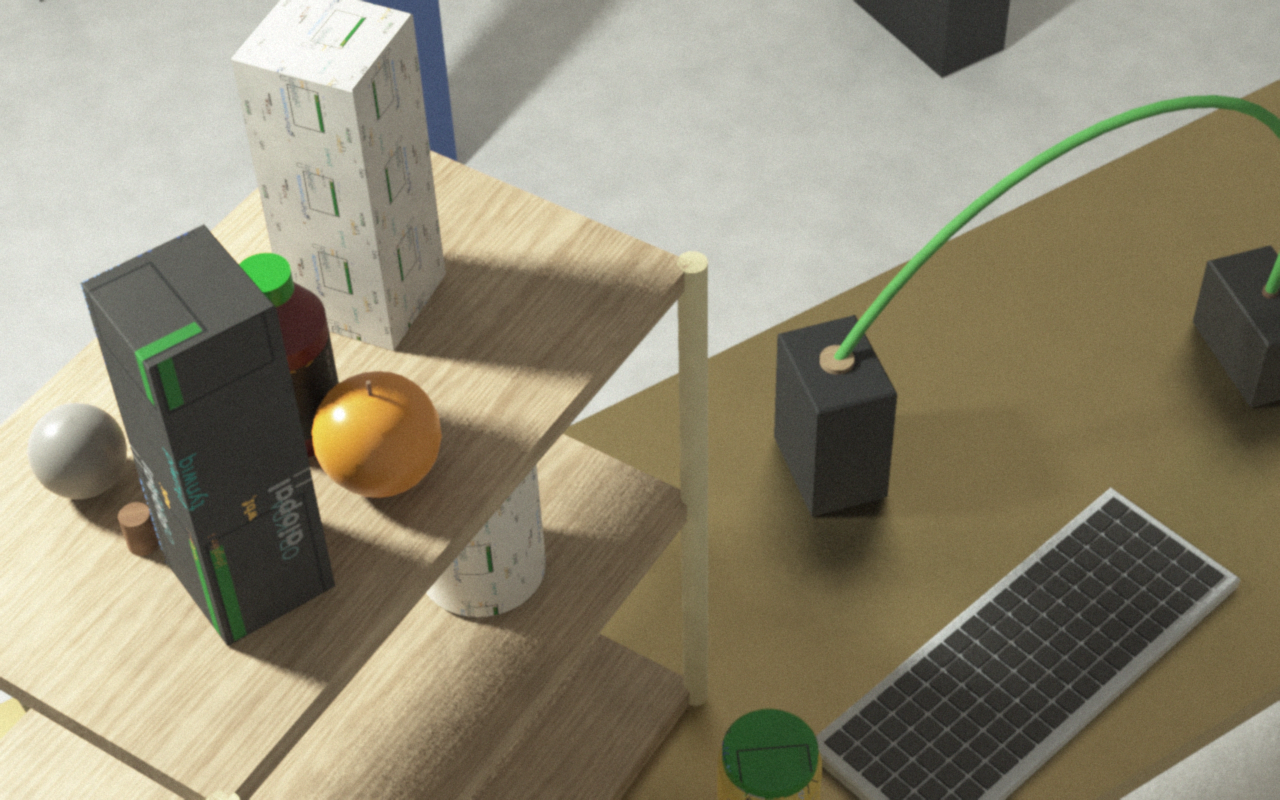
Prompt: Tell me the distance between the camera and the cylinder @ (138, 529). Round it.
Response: 1.2 m

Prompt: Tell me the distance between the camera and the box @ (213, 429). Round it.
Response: 1.0 m

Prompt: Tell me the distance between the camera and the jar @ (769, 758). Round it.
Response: 1.5 m

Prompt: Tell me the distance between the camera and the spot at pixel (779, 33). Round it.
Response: 3.4 m

